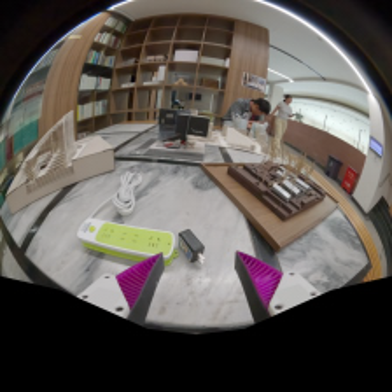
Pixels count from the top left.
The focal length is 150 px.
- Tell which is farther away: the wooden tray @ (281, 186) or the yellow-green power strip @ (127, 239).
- The wooden tray
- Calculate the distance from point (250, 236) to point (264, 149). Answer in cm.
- Approximately 91.9 centimetres
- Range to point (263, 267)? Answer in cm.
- Approximately 11.5 centimetres
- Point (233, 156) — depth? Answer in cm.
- Approximately 81.0 centimetres
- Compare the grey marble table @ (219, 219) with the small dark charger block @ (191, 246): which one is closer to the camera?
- The small dark charger block
